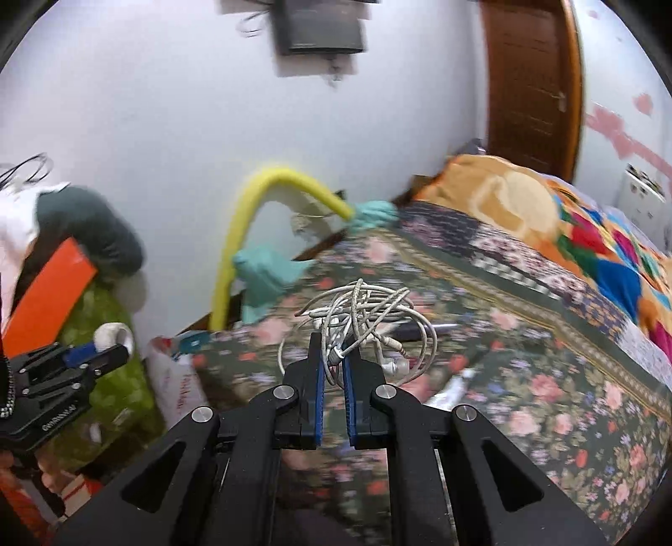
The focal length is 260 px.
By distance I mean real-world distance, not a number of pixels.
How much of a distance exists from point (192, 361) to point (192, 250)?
1.990 feet

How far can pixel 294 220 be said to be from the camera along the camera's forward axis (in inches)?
43.32

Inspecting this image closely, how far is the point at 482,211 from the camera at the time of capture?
1.574 feet

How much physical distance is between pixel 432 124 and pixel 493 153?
3.749ft

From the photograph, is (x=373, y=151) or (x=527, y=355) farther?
(x=373, y=151)

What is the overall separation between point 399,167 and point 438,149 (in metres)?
0.546

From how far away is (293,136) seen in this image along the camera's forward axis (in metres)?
0.909

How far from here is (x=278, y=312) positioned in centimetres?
40.3

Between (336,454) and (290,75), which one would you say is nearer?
(336,454)

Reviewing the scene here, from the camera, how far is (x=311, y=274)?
1.594 ft

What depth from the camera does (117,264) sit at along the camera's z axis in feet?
1.794

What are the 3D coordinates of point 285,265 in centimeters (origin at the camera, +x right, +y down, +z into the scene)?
(-14.1, -4.1, 86.6)

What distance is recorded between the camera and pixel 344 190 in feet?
4.045

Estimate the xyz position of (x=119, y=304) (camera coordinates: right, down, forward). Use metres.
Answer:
(-0.683, 0.090, 0.649)

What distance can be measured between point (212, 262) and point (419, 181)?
1.295 metres

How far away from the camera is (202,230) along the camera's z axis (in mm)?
843

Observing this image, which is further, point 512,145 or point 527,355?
point 512,145
